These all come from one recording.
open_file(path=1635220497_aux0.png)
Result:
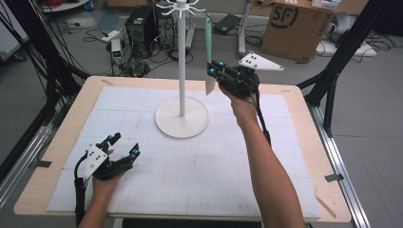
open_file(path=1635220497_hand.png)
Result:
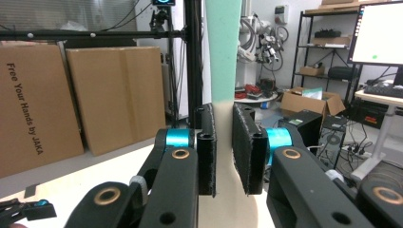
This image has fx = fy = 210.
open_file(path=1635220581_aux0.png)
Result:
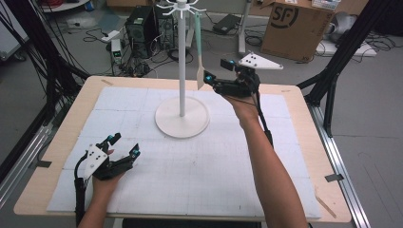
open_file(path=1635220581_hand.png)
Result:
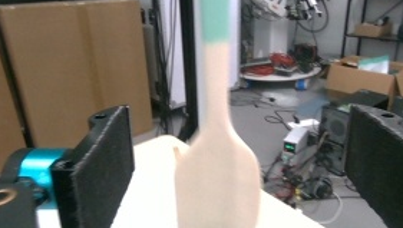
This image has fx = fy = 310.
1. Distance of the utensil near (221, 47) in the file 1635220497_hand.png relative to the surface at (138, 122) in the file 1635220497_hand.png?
208 centimeters
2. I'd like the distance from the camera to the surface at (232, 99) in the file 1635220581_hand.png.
279 centimeters
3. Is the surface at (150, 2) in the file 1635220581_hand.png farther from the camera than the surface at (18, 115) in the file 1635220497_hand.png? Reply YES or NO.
YES
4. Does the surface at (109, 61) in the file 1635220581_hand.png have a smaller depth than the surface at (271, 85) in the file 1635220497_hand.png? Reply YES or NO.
YES
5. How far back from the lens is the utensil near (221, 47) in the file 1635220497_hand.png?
9 centimeters
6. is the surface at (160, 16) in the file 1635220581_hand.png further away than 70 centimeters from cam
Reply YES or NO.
YES
